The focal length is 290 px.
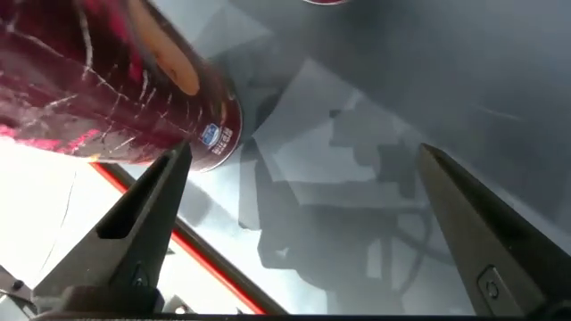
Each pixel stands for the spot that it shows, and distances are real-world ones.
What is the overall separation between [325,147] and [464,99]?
105 millimetres

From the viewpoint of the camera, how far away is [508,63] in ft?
0.682

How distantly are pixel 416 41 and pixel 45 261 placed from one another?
317mm

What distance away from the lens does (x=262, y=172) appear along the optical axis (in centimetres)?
20.6

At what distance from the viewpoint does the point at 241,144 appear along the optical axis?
0.696 feet

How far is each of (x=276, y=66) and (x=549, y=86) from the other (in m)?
0.194

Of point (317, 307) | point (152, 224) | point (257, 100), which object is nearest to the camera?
point (152, 224)

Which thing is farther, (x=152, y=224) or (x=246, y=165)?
(x=246, y=165)

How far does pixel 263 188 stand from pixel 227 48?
11.4 cm

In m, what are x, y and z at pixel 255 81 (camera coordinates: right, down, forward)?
(-0.022, -0.060, 0.221)

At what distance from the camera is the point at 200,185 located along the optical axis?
0.207m

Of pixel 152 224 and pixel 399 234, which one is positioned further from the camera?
pixel 399 234

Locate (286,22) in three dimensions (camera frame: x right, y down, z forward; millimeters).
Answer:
(2, -108, 228)

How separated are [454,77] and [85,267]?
23.7 centimetres

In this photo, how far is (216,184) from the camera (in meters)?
0.207

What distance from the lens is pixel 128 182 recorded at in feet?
0.690

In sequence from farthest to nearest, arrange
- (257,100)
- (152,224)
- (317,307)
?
(257,100) → (317,307) → (152,224)

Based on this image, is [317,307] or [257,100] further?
[257,100]

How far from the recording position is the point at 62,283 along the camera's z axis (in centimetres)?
6.3

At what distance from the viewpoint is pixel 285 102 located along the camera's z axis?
0.216 metres

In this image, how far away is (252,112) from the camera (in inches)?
8.50

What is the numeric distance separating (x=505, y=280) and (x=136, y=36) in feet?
0.414

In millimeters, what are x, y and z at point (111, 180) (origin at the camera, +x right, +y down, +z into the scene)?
(-127, 15, 212)
